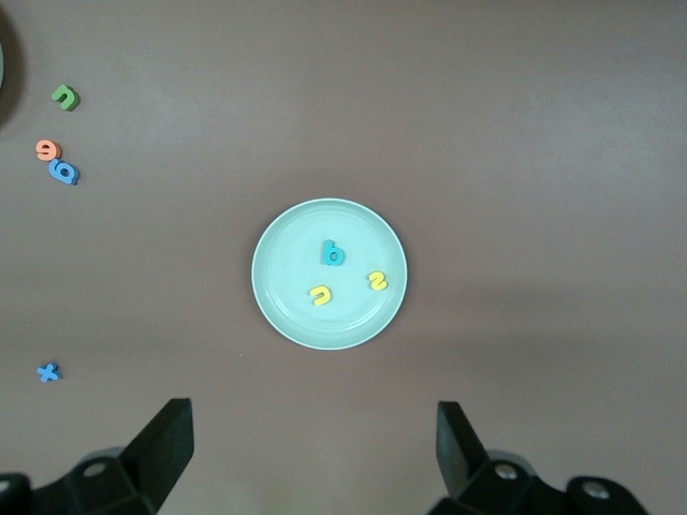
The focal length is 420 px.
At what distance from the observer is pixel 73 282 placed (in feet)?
1.841

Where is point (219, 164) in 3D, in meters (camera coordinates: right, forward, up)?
(-0.163, 0.532, 0.121)

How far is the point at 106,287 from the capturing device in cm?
56.2

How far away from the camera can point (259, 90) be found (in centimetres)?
51.6

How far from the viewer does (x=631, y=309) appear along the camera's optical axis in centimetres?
56.5

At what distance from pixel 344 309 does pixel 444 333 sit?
5.65 inches

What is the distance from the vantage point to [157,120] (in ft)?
1.714

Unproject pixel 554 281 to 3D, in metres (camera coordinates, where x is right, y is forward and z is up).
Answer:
(0.282, 0.559, -0.030)

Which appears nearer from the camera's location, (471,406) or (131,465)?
(131,465)

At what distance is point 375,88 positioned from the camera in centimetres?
51.5

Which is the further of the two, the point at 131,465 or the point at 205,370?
the point at 205,370

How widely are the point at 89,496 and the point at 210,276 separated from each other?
480mm

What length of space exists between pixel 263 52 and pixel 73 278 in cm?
39.3

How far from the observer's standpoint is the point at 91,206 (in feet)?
1.778

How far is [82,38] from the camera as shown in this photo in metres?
0.505

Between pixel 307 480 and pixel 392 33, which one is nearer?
pixel 392 33

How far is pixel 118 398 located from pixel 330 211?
1.335ft

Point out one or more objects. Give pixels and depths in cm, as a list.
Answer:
- green plate (301, 322): 55.9 cm
